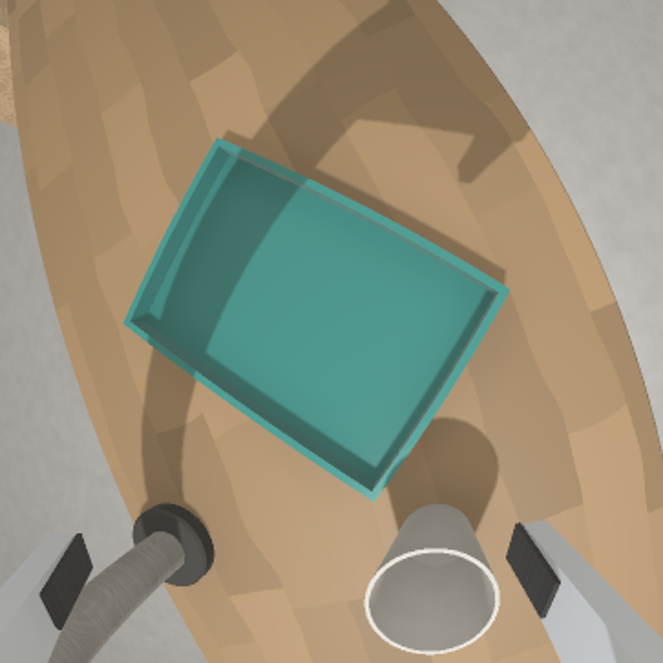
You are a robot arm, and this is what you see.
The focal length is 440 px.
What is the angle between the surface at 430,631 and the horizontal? 82 deg
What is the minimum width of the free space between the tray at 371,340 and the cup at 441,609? 31 mm
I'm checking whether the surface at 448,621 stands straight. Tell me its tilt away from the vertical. 8 deg
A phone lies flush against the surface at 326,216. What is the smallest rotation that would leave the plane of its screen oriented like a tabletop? 0 deg
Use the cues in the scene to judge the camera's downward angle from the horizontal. 77 deg
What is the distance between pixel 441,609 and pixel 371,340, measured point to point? 219 mm
